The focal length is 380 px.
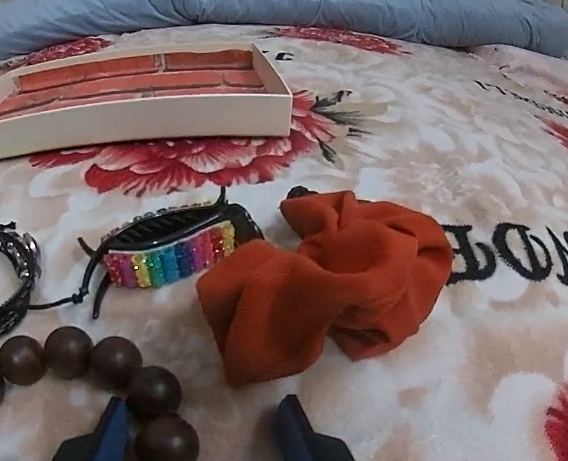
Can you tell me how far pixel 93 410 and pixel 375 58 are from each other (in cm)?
59.6

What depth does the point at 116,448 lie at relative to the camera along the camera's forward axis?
8.2 cm

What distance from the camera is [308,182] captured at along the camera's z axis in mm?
247

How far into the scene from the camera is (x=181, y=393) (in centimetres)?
11.0

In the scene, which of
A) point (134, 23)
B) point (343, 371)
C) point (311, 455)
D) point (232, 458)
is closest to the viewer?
point (311, 455)

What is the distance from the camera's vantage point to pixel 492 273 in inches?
7.51

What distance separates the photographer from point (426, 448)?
0.11m

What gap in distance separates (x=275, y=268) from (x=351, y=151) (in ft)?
0.68

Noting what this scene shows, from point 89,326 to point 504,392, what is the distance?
0.17 meters

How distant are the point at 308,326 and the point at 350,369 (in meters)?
0.05

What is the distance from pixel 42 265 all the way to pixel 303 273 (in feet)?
0.47

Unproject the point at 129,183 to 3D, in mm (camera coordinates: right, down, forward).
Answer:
(-96, -32, 230)

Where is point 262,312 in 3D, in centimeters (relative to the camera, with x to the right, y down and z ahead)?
(-0.5, 2.2, 10.1)

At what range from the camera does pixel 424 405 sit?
0.12 metres

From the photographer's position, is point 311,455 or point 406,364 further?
point 406,364

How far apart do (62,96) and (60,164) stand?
0.605 ft

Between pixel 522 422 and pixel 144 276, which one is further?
pixel 144 276

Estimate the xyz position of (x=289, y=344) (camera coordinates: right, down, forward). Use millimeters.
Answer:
(2, 30, 98)

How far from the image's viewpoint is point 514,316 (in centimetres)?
16.5

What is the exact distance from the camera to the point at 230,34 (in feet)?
2.23

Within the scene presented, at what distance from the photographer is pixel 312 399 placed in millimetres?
119

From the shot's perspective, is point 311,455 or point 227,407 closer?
point 311,455

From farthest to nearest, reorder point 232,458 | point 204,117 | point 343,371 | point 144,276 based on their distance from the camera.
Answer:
point 204,117
point 144,276
point 343,371
point 232,458
